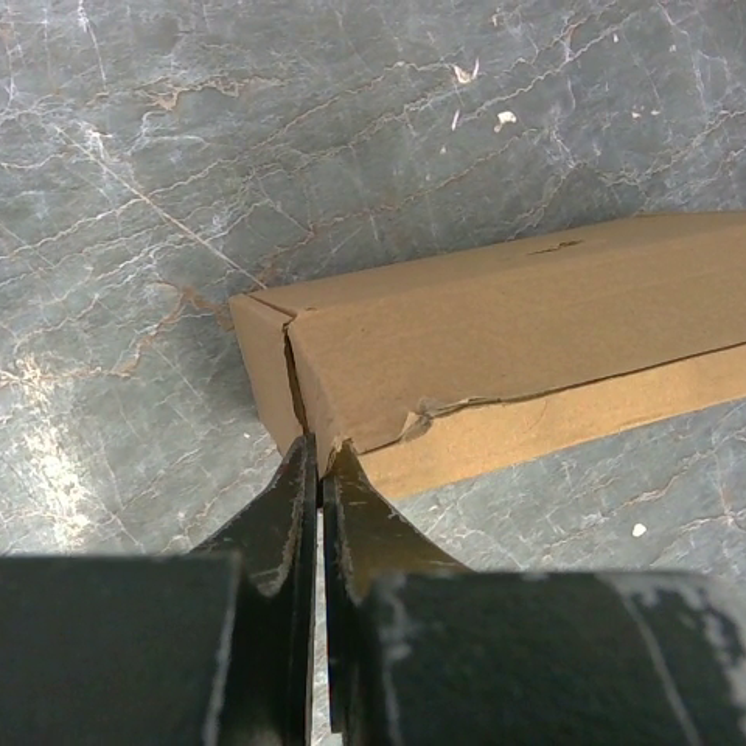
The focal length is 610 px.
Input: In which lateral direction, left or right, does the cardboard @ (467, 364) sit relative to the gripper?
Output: right
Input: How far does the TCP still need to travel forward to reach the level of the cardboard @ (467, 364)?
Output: ~2.0 centimetres
